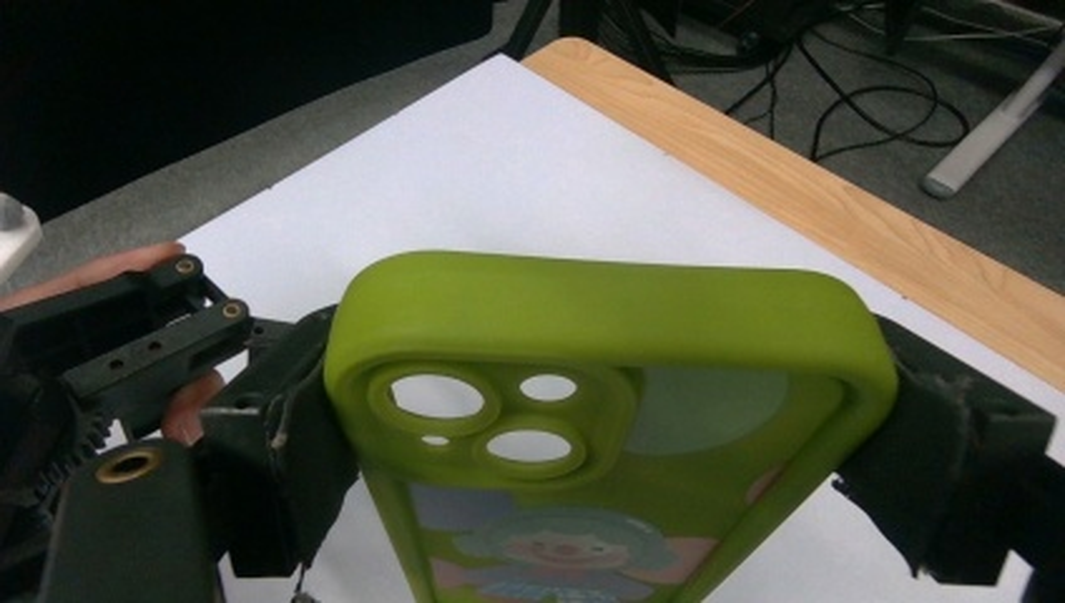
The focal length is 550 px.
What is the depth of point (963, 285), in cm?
38.9
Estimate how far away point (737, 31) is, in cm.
154.6
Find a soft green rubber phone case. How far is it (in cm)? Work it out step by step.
Location: (601, 410)
Edges: (345, 427), (872, 427)
Size in pixels = 872 - 345 = 527 px
Physical size ~ 7.3 cm
Depth = focal length * physical size / size in pixels = 550 * 7.3 / 527 = 7.6 cm
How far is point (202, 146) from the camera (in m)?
1.158
